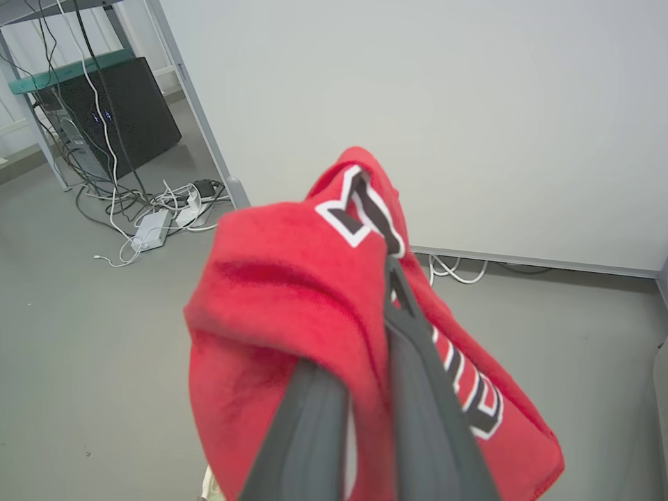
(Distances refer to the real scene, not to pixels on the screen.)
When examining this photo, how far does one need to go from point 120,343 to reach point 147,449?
1.063 ft

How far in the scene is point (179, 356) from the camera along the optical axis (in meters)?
0.790

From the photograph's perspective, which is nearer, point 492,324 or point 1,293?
point 492,324

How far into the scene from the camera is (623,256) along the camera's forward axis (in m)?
0.577

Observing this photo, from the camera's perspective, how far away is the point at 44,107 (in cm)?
151.9

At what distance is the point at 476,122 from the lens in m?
0.548

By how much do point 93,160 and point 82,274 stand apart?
743 mm

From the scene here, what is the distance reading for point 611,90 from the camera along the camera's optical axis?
435 mm

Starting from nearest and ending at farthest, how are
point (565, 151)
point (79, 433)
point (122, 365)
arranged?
1. point (565, 151)
2. point (79, 433)
3. point (122, 365)

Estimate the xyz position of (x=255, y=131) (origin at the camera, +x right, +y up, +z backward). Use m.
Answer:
(-0.172, 0.262, -0.765)

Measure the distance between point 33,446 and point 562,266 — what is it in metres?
1.122

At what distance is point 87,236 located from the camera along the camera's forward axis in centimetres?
136.1

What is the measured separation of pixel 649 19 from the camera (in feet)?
1.214

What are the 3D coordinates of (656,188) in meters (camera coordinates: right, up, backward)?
(0.523, 0.101, -0.483)

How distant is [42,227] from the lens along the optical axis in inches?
60.42

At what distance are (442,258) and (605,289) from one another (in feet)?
1.171

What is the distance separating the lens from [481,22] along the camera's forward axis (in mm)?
459

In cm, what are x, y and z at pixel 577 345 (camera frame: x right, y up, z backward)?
(45.1, -17.8, -58.1)

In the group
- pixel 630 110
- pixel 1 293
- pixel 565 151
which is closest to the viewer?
pixel 630 110

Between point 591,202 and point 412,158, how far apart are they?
12.98 inches

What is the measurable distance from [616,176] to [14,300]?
163.0cm

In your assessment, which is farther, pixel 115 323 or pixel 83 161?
pixel 83 161
